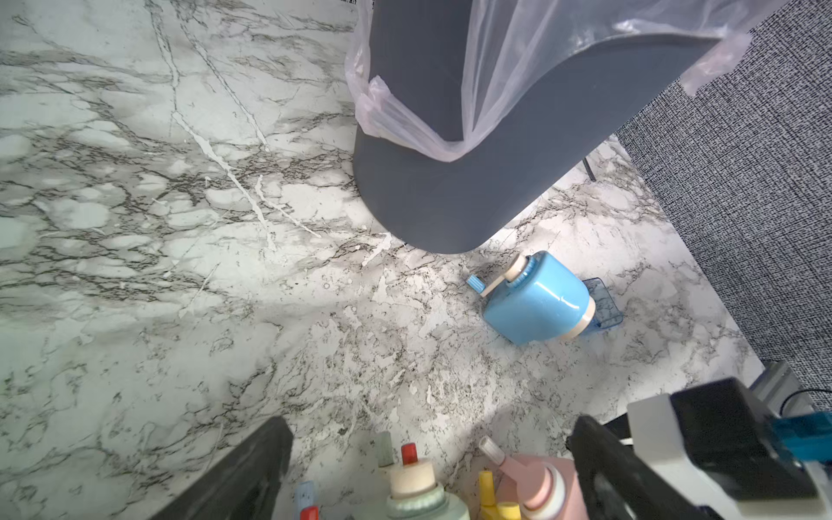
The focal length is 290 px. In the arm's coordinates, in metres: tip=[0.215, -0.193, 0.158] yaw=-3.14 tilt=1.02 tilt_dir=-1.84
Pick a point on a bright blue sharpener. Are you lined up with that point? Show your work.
Bright blue sharpener: pixel (536, 306)
Going straight down, the gripper lands at: (346, 431)
Offset right in the image ≈ 0.137 m
Offset up in the image ≈ 0.088 m
Image right, in the arm's axes = (cos(yaw), sin(yaw)) = (cos(-3.14), sin(-3.14)) = (-1.000, -0.002)
Image up, in the arm's axes = (-sin(yaw), cos(yaw)) = (0.002, -1.000)
Move = offset right × image right + offset up × image up = 0.137 × (-1.000, -0.002) + 0.088 × (0.002, -1.000) = (-0.137, -0.088) m
New position = tip + move = (0.215, -0.193) + (-0.137, -0.088) = (0.078, -0.281) m
Length of the move = √((-0.137)² + (-0.088)²) = 0.163 m
Lined up (within 0.02 m)? 0.163 ≥ 0.02, so no
